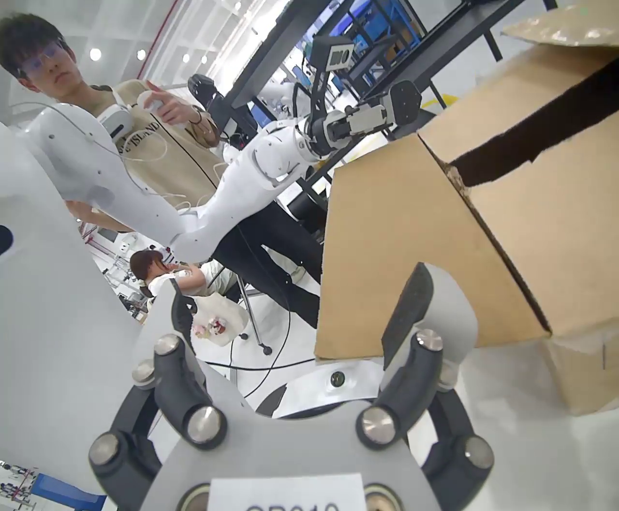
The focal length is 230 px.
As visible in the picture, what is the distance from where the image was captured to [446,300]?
0.079m

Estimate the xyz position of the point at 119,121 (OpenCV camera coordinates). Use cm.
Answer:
(-55.6, -41.1, 67.5)

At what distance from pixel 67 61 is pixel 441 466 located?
1.097 m

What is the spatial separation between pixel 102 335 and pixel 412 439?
0.385 meters

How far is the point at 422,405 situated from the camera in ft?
0.202

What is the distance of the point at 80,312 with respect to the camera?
0.870ft

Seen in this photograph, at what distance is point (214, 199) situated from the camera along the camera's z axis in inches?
20.99

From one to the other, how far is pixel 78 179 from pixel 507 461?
0.644 meters

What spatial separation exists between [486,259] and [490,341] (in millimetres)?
51

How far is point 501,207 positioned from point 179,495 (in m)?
0.200

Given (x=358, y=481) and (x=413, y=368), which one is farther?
(x=413, y=368)

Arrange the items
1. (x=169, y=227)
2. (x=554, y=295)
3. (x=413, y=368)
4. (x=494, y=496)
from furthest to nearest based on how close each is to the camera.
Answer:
(x=169, y=227) > (x=494, y=496) > (x=554, y=295) > (x=413, y=368)

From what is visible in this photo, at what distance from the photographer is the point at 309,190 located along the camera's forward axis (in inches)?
31.84

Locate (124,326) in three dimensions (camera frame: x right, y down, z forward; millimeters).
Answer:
(-241, 95, 311)

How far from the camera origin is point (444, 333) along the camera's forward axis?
7.6 centimetres

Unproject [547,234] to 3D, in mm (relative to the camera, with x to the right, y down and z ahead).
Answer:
(133, -12, 118)

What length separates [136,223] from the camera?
18.67 inches

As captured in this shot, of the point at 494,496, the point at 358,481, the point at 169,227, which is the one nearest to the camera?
the point at 358,481

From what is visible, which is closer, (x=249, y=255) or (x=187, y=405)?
(x=187, y=405)

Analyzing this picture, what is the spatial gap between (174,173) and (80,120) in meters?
0.432

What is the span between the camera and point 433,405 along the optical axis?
0.260 ft

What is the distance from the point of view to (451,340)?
0.250 feet

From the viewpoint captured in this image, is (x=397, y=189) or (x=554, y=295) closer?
(x=554, y=295)
